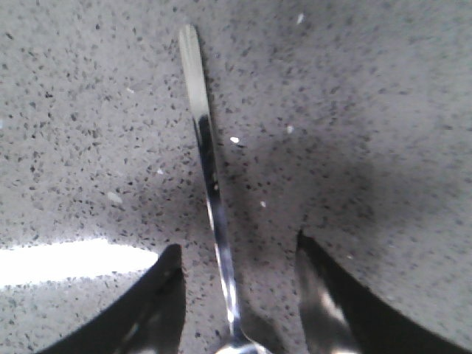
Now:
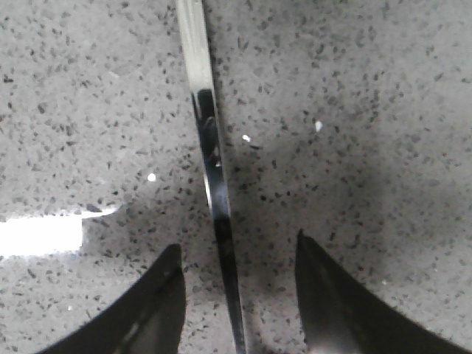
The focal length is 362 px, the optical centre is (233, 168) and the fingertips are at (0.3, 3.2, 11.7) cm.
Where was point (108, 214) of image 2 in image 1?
[124, 200]
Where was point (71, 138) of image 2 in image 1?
[96, 140]
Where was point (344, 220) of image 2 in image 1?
[314, 205]
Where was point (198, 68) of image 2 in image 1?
[196, 92]
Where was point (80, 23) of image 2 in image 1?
[105, 53]
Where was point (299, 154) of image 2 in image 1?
[275, 151]
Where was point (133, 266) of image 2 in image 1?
[143, 243]
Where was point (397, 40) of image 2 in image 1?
[347, 63]
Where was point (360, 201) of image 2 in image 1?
[326, 189]
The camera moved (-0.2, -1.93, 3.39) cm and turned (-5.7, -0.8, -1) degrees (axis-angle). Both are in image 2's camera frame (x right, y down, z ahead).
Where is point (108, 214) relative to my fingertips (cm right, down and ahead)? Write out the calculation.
In image 1: (124, 200)
Lens distortion: small
Without the rotation = (124, 200) rotated by (5.7, 0.8, 1) degrees = (130, 162)
Parallax in y = 162 - 214 = -52 px
Pixels from centre = 162 - 168 = -6 px
Depth = (focal length * move down - pixels from centre * move ahead) / parallax = (362 * (-1.93) - (-6) * 3.39) / (-52) = (-698.66 - (-20.34)) / (-52) = -678.32 / (-52) = 13.0 cm
Right of the camera = (x - centre x) * depth / focal length = (108 - 233) * 13.0 / 362 = -4.5 cm
Down from the camera = (y - centre y) * depth / focal length = (214 - 168) * 13.0 / 362 = 1.7 cm
From the fingertips = (right, down, depth) - fingertips = (-4.5, 1.7, 13.0) - (0.3, 3.2, 11.7) = (-4.8, -1.5, 1.3) cm
Between the fingers? no
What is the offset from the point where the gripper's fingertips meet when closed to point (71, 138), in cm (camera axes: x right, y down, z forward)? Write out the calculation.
In image 1: (96, 140)
Lens distortion: small
Without the rotation = (96, 140) rotated by (5.7, 0.8, 1) degrees = (101, 101)
Parallax in y = 101 - 138 = -37 px
Pixels from centre = 101 - 168 = -67 px
Depth = (focal length * move down - pixels from centre * move ahead) / parallax = (362 * (-1.93) - (-67) * 3.39) / (-37) = (-698.66 - (-227.13)) / (-37) = -471.53 / (-37) = 12.7 cm
Right of the camera = (x - centre x) * depth / focal length = (71 - 233) * 12.7 / 362 = -5.7 cm
Down from the camera = (y - centre y) * depth / focal length = (138 - 168) * 12.7 / 362 = -1.1 cm
From the fingertips = (right, down, depth) - fingertips = (-5.7, -1.1, 12.7) - (0.3, 3.2, 11.7) = (-6.0, -4.3, 1.0) cm
Between the fingers? no
